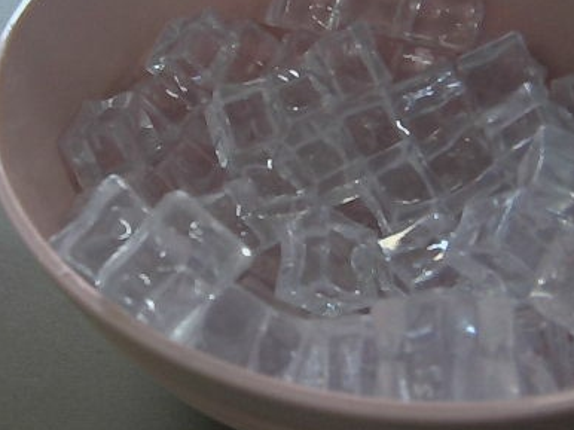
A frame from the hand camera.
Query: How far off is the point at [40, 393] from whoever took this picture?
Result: roughly 21.8 cm
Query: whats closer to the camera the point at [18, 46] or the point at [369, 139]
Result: the point at [18, 46]
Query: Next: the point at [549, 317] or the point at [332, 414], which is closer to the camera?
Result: the point at [332, 414]
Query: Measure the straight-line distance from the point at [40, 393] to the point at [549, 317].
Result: roughly 15.2 cm
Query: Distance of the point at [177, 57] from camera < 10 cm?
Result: no
